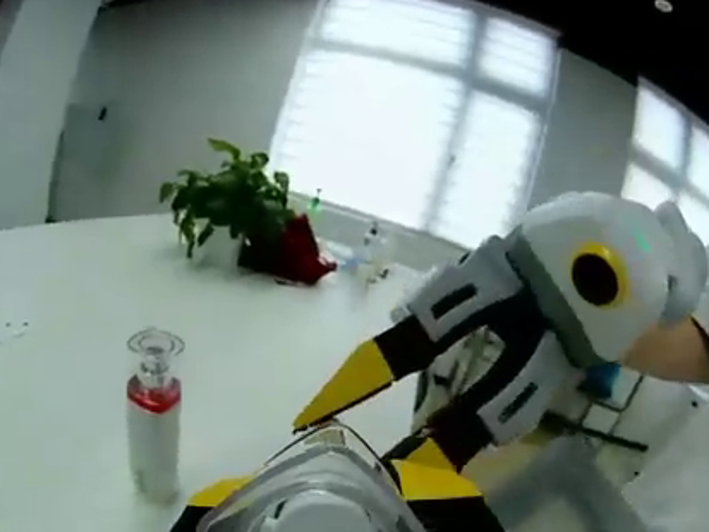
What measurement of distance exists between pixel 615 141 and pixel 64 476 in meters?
3.06

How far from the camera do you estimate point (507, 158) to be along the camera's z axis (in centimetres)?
227.6

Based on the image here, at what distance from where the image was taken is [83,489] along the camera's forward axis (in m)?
0.22

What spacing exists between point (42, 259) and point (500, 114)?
2.59m

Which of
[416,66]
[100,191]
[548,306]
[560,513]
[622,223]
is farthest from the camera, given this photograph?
[100,191]

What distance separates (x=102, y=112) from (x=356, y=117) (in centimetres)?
235.4

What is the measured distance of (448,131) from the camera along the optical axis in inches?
91.32

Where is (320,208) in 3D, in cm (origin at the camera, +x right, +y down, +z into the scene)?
(-23.5, -40.2, 251.8)

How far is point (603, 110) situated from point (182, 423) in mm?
2949

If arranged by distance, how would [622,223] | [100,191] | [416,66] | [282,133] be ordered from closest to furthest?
[622,223]
[416,66]
[282,133]
[100,191]

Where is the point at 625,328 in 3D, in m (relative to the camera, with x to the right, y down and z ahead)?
(0.118, 0.023, 0.124)

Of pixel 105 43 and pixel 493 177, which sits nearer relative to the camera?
pixel 493 177

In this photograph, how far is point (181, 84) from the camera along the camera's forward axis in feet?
8.24

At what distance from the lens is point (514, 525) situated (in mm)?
209

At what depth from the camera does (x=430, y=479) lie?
8.6cm

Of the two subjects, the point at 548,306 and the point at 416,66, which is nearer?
the point at 548,306

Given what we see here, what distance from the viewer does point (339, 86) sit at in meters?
2.41

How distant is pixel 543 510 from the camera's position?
0.658 feet

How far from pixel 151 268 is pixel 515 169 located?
2277 millimetres

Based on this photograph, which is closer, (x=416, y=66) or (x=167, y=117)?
(x=416, y=66)

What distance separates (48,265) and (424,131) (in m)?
2.28

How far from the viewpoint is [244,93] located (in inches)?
96.95

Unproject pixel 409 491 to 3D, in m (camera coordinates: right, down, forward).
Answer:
(0.015, 0.057, 0.079)
